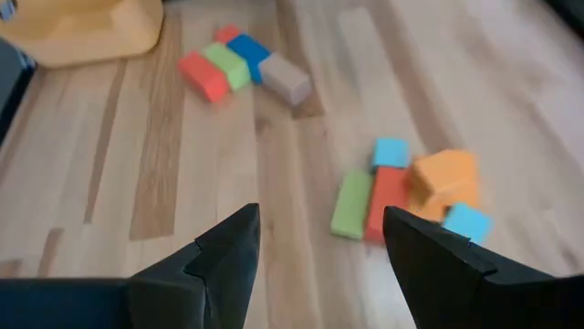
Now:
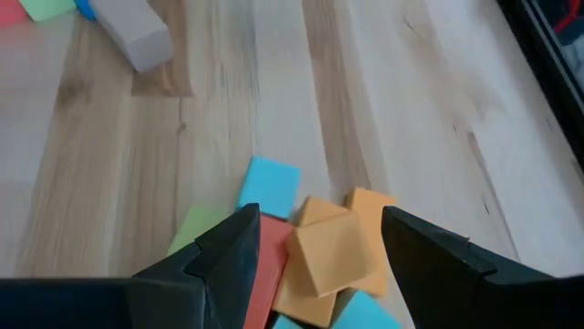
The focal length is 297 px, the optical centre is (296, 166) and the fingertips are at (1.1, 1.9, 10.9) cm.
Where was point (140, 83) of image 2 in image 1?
[295, 113]
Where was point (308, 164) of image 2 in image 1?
[407, 139]
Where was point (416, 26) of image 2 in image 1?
[470, 35]
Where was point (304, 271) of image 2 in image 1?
[423, 188]
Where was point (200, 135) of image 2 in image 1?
[336, 135]
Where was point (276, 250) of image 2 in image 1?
[401, 183]
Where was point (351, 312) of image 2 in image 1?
[456, 213]
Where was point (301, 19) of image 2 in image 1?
[383, 52]
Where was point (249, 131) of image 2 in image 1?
[365, 126]
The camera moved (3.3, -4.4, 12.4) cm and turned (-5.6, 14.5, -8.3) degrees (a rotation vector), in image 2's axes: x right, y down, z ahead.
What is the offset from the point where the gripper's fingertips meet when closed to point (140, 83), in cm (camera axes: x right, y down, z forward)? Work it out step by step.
Same point in image 1: (295, 113)
Lens distortion: small
Corrected for the turn = (295, 113) rotated by (5.6, -14.5, 8.3) degrees = (228, 75)
Parallax in x = 228 - 140 = 88 px
Pixels from centre = 228 - 296 = -68 px
Depth = (focal length * move right - pixels from centre * move ahead) / parallax = (297 * 3.3 - (-68) * 12.4) / 88 = (980.1 - (-843.2)) / 88 = 1823.3 / 88 = 20.7 cm
Right of the camera = (x - centre x) * depth / focal length = (140 - 296) * 20.7 / 297 = -10.9 cm
Down from the camera = (y - centre y) * depth / focal length = (83 - 166) * 20.7 / 297 = -5.8 cm
From the fingertips = (right, down, depth) - fingertips = (-10.9, -5.8, 20.7) - (1.1, 1.9, 10.9) = (-12.0, -7.7, 9.8) cm
Would the fingertips close on that exact spot? no
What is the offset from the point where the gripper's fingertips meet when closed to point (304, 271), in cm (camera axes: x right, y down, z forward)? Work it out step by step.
Same point in image 1: (423, 188)
Lens distortion: small
Corrected for the turn = (423, 188) rotated by (5.6, -14.5, 8.3) degrees = (339, 170)
Parallax in y = 170 - 271 = -101 px
Pixels from centre = 170 - 166 = 4 px
Depth = (focal length * move down - pixels from centre * move ahead) / parallax = (297 * (-4.4) - 4 * 12.4) / (-101) = (-1306.8 - 49.6) / (-101) = -1356.4 / (-101) = 13.4 cm
Right of the camera = (x - centre x) * depth / focal length = (304 - 296) * 13.4 / 297 = 0.4 cm
Down from the camera = (y - centre y) * depth / focal length = (271 - 166) * 13.4 / 297 = 4.7 cm
From the fingertips = (right, down, depth) - fingertips = (0.4, 4.7, 13.4) - (1.1, 1.9, 10.9) = (-0.7, 2.8, 2.5) cm
Would the fingertips close on that exact spot? no
